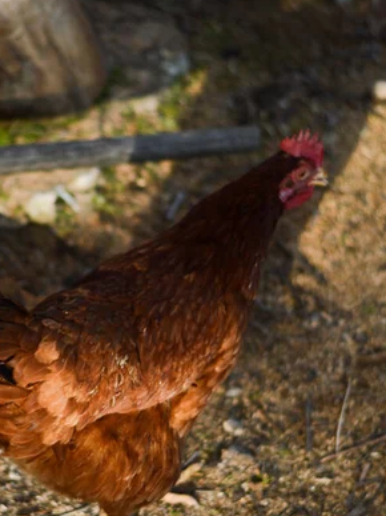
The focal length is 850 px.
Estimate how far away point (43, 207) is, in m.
3.871
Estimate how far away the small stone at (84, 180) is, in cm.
395.9
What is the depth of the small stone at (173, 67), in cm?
453.9
